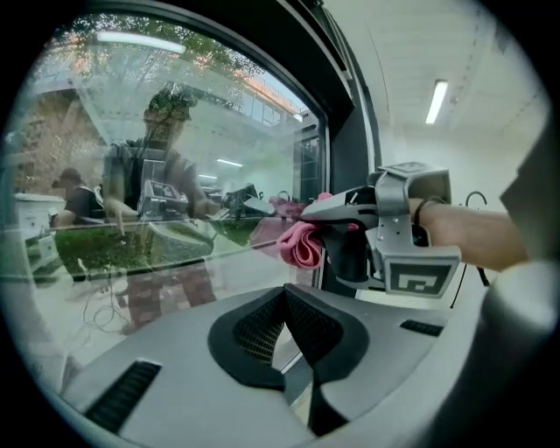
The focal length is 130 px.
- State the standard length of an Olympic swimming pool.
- 50 metres
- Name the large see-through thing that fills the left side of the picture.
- a glass window
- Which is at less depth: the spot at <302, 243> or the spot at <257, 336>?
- the spot at <257, 336>
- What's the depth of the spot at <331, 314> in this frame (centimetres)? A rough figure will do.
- 6 centimeters
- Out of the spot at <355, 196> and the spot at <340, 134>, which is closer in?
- the spot at <355, 196>
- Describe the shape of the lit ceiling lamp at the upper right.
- a long, thin bar
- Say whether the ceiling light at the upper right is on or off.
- on
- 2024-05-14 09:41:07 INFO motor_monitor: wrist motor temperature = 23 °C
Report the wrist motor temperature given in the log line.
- The wrist motor temperature is 23 °C.
